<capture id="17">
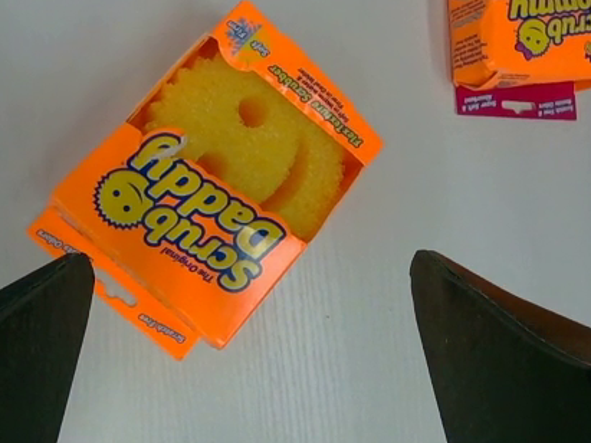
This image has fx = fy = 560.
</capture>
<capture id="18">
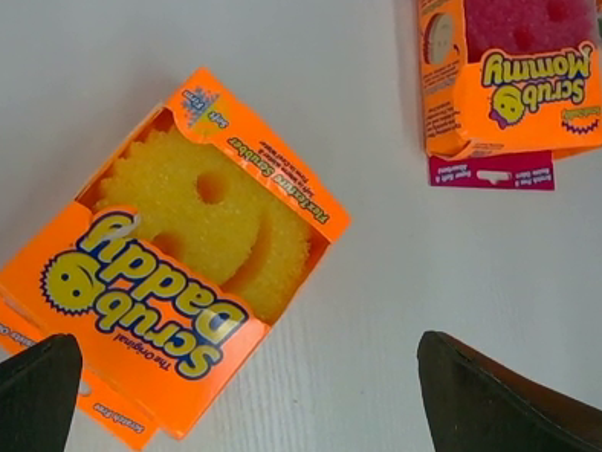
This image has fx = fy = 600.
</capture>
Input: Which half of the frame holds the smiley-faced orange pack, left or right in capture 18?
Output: Left
